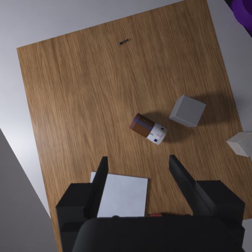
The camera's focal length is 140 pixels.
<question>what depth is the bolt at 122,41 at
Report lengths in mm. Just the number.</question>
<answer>284</answer>
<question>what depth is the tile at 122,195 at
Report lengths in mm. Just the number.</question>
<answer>272</answer>
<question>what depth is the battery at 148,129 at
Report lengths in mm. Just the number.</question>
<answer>245</answer>
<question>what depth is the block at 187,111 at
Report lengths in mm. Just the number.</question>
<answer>235</answer>
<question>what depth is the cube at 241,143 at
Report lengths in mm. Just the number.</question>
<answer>238</answer>
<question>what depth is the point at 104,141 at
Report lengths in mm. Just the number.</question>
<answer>283</answer>
